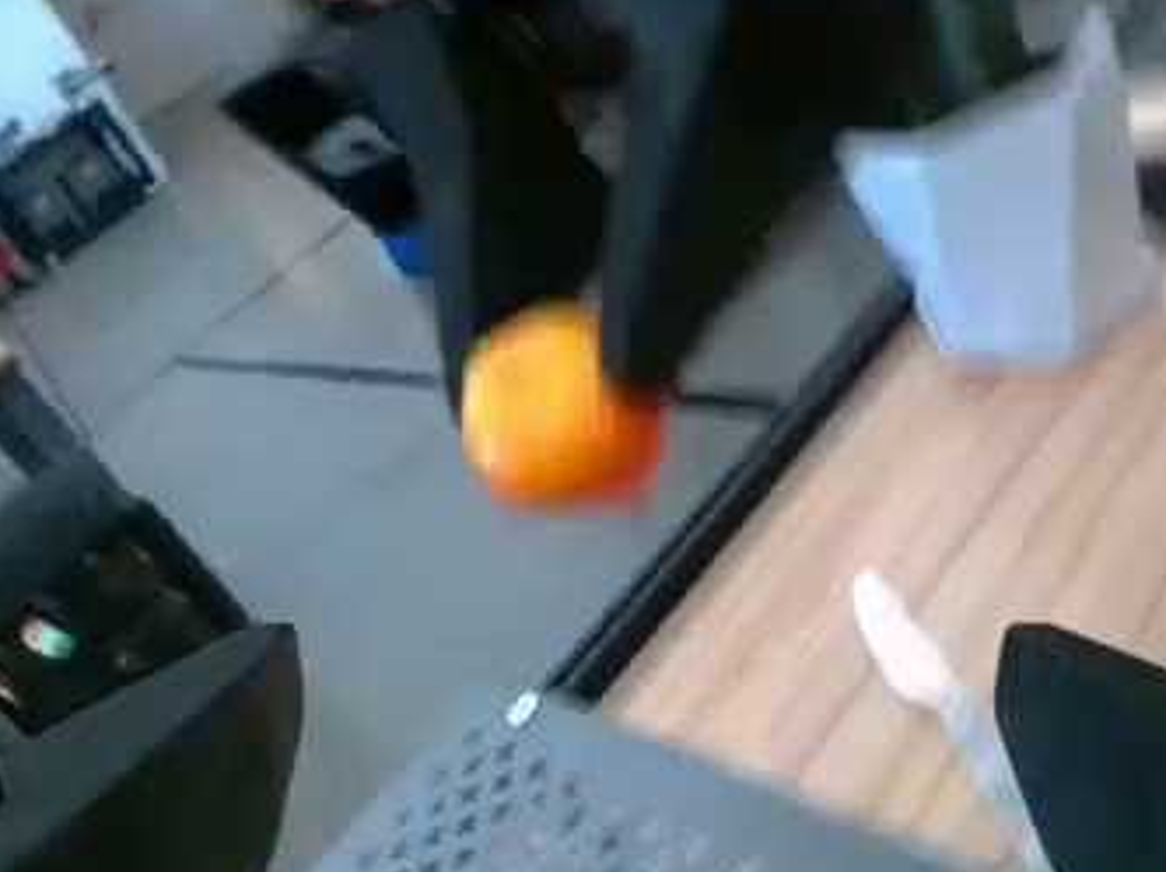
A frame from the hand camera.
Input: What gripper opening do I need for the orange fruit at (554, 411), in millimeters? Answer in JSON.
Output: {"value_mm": 30}
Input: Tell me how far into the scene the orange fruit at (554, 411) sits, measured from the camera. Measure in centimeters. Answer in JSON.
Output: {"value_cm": 16.3}
